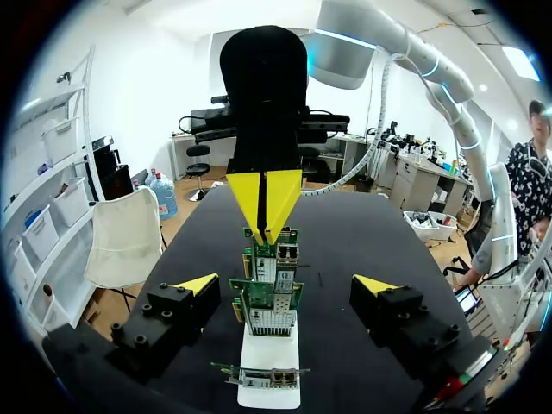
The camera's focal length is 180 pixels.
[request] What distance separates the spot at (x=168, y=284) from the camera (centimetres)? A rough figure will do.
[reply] 28 centimetres.
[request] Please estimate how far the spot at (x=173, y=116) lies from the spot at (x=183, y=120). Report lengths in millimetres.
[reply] 275 millimetres.
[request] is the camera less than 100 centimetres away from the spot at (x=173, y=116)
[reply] No.
